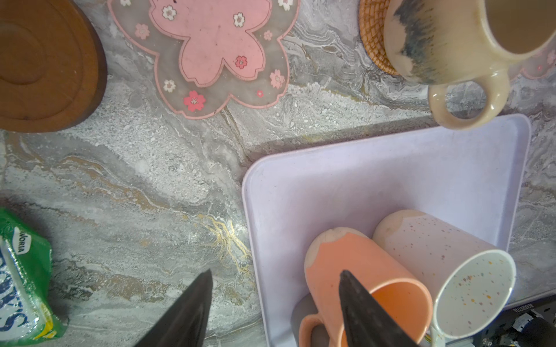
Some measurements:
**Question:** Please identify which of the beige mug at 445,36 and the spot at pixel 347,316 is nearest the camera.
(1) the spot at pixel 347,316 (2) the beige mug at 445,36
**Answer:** (1) the spot at pixel 347,316

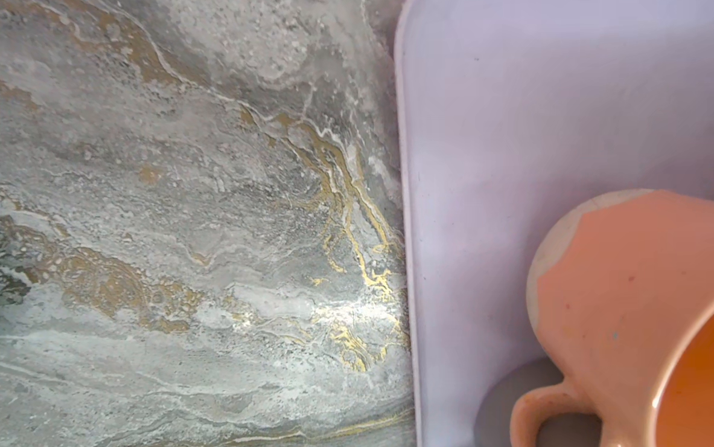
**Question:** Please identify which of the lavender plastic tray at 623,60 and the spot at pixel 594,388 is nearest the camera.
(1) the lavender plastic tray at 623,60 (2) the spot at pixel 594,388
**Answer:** (2) the spot at pixel 594,388

